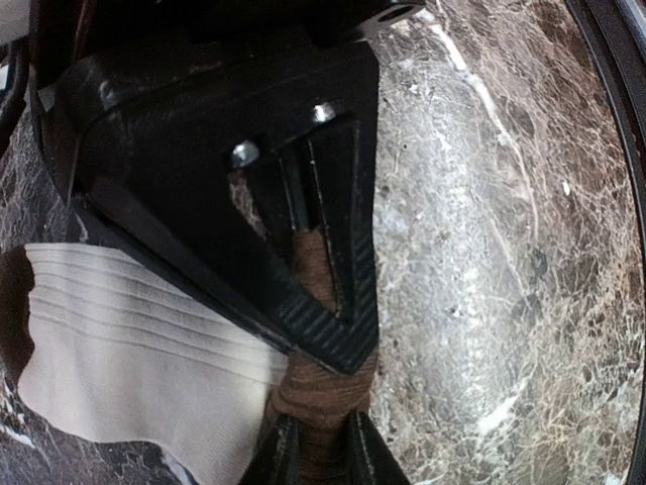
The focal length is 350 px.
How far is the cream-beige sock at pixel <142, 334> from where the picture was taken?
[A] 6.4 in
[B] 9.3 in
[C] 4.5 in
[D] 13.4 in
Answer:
C
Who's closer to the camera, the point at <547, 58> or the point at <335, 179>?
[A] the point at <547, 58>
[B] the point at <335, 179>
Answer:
B
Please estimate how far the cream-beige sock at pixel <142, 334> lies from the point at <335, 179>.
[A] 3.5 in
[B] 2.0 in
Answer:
A
